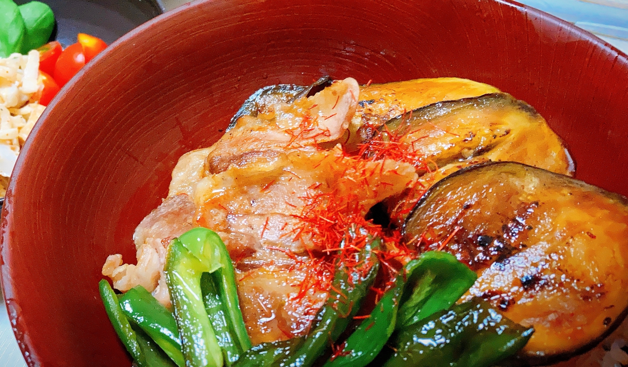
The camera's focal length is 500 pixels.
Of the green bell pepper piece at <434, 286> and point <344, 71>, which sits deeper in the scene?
point <344, 71>
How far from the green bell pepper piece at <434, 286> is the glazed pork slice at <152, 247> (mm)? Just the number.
75
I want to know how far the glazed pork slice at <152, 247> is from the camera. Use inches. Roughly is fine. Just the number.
5
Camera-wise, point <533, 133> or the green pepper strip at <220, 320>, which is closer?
green pepper strip at <220, 320>
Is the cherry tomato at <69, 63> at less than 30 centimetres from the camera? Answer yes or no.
yes
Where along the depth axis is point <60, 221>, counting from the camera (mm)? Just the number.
134
